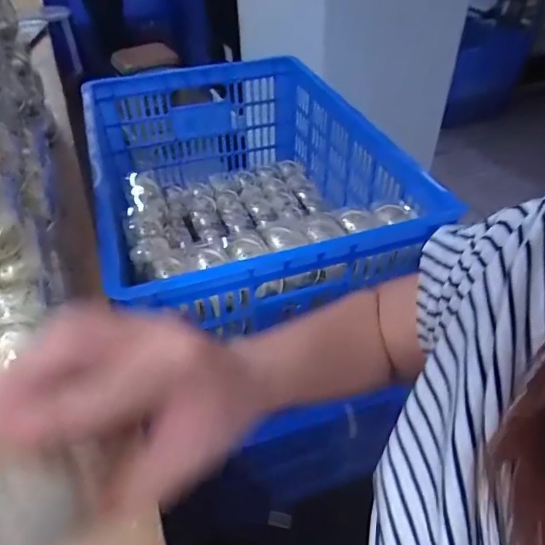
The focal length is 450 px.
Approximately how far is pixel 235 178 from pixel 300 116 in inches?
8.78

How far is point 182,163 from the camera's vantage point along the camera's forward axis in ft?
3.755

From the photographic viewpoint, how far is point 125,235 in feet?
2.169

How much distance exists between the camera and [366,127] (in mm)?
801

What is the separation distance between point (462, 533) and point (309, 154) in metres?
0.955

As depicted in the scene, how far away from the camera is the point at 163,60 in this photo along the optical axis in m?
2.144

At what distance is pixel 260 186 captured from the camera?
1.120 m

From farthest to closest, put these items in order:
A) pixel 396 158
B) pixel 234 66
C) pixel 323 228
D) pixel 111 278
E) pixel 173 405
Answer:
pixel 234 66, pixel 396 158, pixel 323 228, pixel 111 278, pixel 173 405

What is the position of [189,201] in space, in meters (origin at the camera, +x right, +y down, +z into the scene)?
(-0.196, -0.166, 1.068)

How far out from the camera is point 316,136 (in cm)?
103.1

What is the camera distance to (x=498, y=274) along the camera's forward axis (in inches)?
9.61

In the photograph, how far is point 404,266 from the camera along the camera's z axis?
2.119 ft

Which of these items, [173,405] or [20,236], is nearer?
[173,405]

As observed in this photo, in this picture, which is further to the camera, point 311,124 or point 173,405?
point 311,124

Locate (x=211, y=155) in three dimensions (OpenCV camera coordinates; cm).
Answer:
(-15.6, -29.8, 115.3)

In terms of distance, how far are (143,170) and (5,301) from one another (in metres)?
0.788

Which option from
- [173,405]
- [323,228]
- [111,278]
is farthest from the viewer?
[323,228]

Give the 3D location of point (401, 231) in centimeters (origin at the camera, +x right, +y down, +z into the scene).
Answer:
(16.9, -5.4, 59.2)

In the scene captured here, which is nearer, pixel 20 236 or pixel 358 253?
pixel 20 236

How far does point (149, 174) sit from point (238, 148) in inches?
9.18

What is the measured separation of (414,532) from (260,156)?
106.1 centimetres

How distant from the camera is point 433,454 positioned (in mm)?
252

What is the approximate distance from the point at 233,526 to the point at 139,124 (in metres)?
0.874
